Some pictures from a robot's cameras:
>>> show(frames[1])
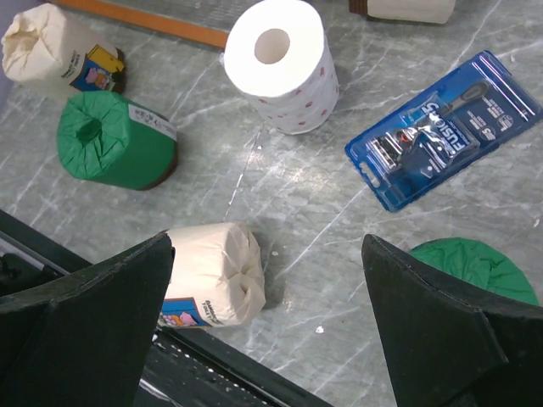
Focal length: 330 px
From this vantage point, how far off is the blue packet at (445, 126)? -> 14.2 in
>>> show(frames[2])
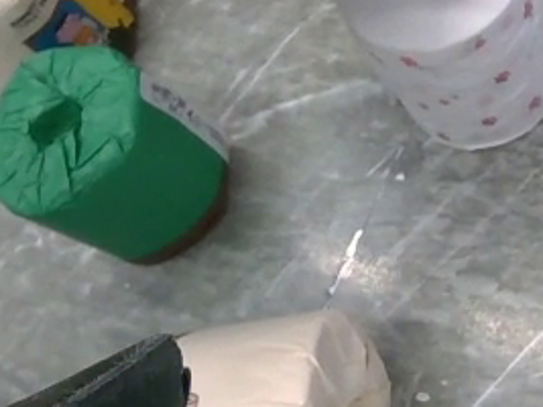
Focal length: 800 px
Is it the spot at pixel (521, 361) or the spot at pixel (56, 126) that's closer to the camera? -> The spot at pixel (521, 361)
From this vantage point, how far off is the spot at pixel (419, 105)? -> 18.2 in
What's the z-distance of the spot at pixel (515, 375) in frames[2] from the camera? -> 16.9 in
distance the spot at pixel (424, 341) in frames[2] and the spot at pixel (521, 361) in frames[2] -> 2.4 in
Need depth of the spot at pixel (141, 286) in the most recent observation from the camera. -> 22.8 in
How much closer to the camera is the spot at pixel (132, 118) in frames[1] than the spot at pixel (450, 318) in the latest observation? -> 2.7 in
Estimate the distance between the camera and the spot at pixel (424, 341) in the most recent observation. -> 18.3 in
